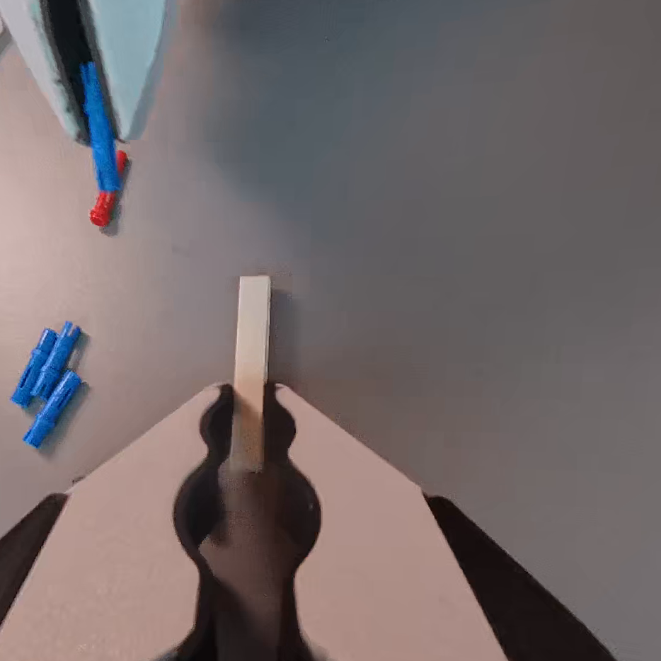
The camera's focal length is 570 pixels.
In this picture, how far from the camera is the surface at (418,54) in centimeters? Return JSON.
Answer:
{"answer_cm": 20.0}
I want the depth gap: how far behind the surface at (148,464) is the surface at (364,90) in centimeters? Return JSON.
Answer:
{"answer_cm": 10.0}
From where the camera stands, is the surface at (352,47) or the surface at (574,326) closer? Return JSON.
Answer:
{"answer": "surface at (574,326)"}
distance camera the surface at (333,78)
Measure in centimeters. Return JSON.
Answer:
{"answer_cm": 19.8}
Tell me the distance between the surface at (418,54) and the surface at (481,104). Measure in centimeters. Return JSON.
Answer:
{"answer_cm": 2.7}
